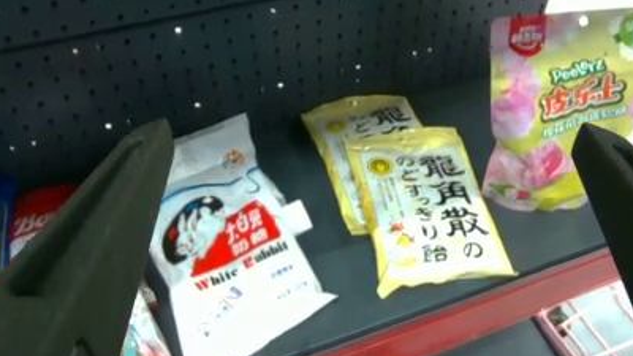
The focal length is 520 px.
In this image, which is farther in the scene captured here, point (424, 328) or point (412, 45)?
point (412, 45)

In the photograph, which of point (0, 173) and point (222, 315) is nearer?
point (222, 315)

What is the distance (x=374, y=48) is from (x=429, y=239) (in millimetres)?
247

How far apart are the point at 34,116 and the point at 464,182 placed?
44.7 centimetres

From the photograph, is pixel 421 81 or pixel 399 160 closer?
pixel 399 160

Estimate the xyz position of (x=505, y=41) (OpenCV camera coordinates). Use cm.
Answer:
(16.7, -12.1, 44.9)

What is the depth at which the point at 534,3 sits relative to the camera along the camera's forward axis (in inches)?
25.33

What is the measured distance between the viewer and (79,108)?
54.5cm

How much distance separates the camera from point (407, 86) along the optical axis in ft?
2.19

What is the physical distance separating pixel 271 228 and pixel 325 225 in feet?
0.24

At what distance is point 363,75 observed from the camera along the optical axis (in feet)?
2.08

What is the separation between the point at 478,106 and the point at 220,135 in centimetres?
32.8

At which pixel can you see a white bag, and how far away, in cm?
[228, 249], 47.6 cm

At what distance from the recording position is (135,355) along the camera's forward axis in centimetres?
43.2

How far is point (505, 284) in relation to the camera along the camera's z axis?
1.609ft

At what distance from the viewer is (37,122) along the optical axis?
539 millimetres

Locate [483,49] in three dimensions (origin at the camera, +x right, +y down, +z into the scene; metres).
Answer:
(0.218, -0.168, 0.666)

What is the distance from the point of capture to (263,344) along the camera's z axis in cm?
45.1
